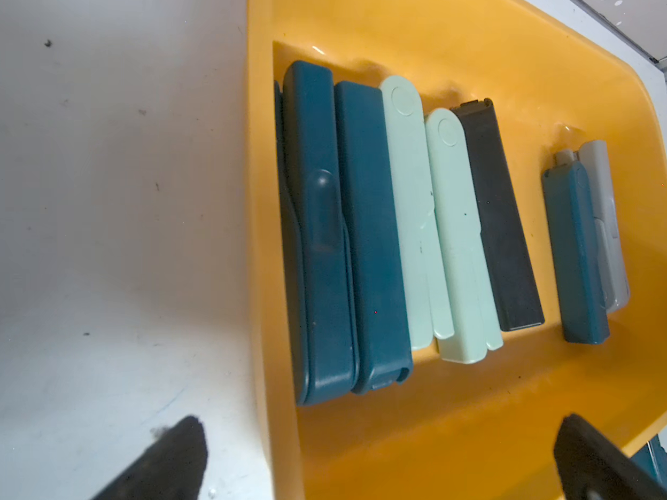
required vertical gripper shift to the yellow storage box located at [424, 15], wrist frame ... up by 9.6 cm
forward distance from the fingertips along the gripper's pointing direction to the yellow storage box located at [424, 15] ... 16.5 cm
lateral correction for the yellow storage box located at [424, 15] ... right by 2.5 cm
